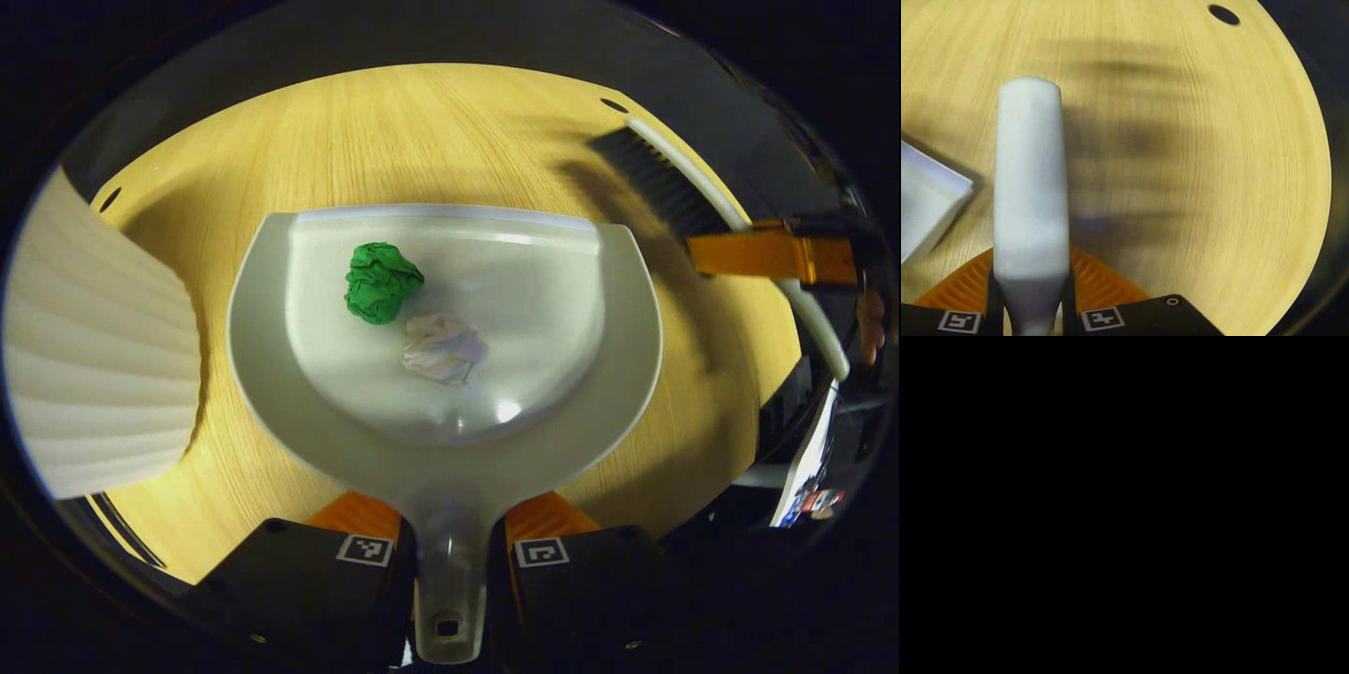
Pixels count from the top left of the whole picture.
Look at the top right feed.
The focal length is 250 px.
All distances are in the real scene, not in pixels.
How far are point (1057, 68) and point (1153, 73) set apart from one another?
9.4cm

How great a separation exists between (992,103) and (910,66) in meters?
0.13

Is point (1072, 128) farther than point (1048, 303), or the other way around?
point (1072, 128)

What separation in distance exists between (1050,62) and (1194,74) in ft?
0.48

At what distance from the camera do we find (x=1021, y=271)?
94 mm

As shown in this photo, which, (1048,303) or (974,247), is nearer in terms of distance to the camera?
(1048,303)

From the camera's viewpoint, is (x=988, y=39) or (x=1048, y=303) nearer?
(x=1048, y=303)

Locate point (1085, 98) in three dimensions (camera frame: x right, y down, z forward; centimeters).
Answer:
(-3.2, -6.9, 20.5)

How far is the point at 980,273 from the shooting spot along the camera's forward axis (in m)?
0.09

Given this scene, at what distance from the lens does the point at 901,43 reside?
174 mm

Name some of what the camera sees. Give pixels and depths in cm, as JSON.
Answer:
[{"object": "small broom", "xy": [1030, 170], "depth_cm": 10.3}]

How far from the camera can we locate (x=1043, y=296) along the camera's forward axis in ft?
0.32

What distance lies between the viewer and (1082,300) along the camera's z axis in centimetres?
8.9

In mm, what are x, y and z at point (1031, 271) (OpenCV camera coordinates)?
(-36, 53, 95)

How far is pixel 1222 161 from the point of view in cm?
22.2

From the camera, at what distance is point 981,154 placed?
172 mm

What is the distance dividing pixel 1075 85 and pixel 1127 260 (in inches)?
6.96

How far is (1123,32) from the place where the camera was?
0.749 ft
